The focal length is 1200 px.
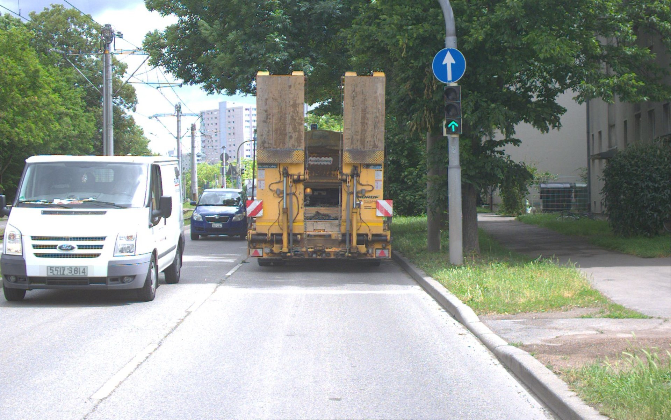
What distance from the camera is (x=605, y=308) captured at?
47.1 feet

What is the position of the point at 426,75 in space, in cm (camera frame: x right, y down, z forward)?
(167, -231, 2139)

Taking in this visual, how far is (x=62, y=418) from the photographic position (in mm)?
7956

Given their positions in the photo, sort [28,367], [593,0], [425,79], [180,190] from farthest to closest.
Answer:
[425,79] → [593,0] → [180,190] → [28,367]

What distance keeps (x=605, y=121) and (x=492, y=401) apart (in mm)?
39913

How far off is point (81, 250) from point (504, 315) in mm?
5490

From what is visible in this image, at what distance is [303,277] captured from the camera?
785 inches

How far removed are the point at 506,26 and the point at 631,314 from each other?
788 centimetres

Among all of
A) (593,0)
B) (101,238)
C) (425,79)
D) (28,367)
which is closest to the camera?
(28,367)

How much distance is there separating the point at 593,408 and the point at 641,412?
0.75 meters

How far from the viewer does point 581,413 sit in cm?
758

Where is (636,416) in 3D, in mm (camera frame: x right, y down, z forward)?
(1797, 1240, 7106)

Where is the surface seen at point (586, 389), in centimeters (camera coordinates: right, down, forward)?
(180, 129, 848)

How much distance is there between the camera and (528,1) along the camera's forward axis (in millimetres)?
19376

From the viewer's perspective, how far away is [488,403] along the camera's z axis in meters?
8.60

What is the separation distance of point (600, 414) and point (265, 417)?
2.21 meters

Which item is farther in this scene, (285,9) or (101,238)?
(285,9)

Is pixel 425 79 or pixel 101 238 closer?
pixel 101 238

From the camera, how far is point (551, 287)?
15.8 meters

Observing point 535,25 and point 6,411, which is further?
point 535,25

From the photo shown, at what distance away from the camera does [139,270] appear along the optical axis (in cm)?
1547

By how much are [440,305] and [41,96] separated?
204ft

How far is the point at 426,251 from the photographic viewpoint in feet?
80.7
